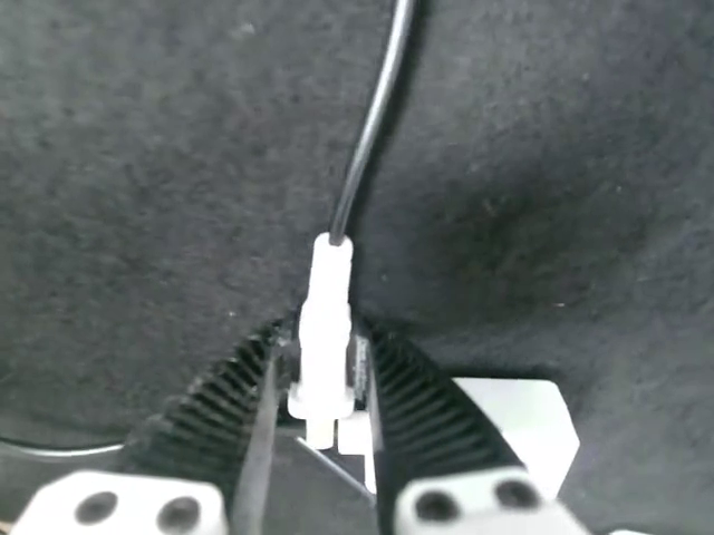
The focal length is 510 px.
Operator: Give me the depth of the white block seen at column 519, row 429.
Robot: 11.7 cm
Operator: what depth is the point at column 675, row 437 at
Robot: 14.7 cm
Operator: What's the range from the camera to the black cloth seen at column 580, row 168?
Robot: 9.9 cm
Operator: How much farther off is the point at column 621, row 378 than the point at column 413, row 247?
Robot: 2.3 cm
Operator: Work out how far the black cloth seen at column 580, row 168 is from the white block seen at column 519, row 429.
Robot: 6.0 cm
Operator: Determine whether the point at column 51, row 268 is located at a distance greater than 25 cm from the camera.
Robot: no
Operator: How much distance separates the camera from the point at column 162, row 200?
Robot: 10.2 cm
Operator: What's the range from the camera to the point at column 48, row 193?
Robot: 10.2 cm
